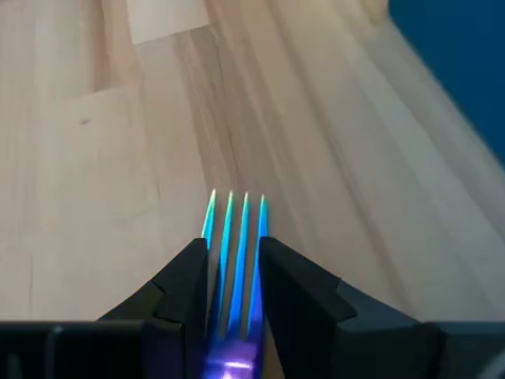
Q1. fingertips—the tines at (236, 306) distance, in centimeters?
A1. 1.8

